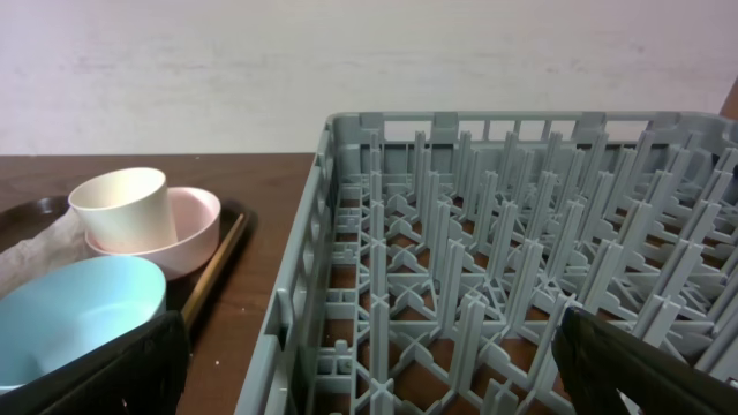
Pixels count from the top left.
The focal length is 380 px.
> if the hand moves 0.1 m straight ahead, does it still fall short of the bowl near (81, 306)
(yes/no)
Yes.
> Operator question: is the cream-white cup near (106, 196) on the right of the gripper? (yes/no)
No.
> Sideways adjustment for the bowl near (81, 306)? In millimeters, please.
Left: 230 mm.
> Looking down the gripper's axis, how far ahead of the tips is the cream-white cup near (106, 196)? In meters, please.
0.238 m.
